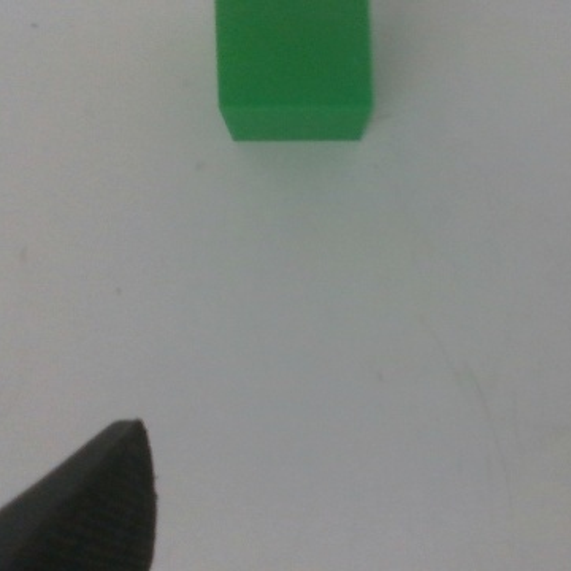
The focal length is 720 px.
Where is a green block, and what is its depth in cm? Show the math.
Pixel: (292, 42)
Edges: (220, 70), (370, 68)
Size in the image = sqrt((370 - 220)^2 + (70 - 68)^2) = 150 px
True size: about 4.9 cm
Distance = focal length * true size / size in the image = 720 * 4.9 / 150 = 23.5 cm
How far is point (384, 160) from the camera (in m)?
0.29
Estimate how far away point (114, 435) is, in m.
0.11
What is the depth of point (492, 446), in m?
0.29
